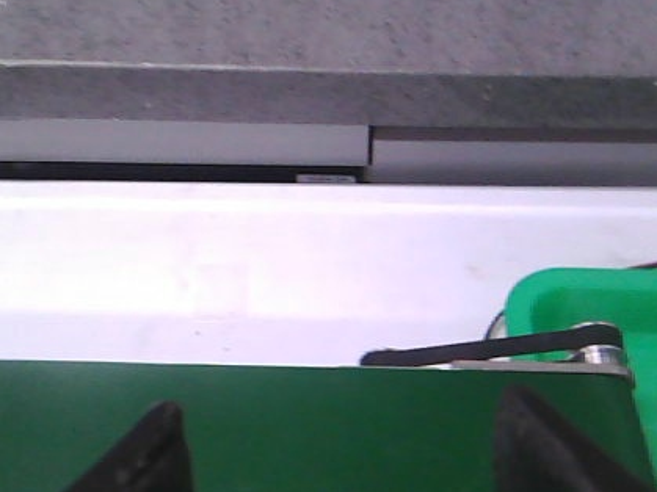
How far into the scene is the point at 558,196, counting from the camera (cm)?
about 50.0 centimeters
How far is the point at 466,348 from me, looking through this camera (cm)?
about 35.4 centimeters
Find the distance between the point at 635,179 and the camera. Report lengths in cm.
about 51.0 centimeters
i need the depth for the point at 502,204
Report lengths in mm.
about 495 millimeters
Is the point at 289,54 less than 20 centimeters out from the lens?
no
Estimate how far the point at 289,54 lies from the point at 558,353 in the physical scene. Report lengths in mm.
about 223 millimeters
